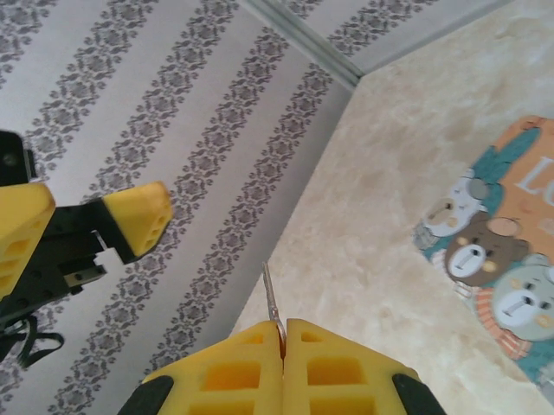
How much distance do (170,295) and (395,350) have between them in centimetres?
51.6

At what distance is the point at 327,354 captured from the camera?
0.235 feet

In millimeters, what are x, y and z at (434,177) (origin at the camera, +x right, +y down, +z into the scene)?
(191, -41, 410)

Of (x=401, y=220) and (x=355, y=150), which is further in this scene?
(x=355, y=150)

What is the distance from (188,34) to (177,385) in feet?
2.524

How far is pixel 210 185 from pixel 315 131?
281mm

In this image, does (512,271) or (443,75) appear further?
(443,75)

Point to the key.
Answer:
(269, 298)

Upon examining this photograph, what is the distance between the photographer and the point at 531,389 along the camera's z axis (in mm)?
230

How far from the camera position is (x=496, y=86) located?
1.299 ft

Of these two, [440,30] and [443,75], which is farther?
[440,30]

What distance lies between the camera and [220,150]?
740mm

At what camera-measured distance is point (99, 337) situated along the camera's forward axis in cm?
67.7

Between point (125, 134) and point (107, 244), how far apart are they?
45.3 cm

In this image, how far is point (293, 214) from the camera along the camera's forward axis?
2.353 feet

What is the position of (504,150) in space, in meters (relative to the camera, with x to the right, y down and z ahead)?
(0.171, -0.046, 0.253)

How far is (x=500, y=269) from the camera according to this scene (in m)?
0.213

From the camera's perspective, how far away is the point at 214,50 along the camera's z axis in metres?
0.719
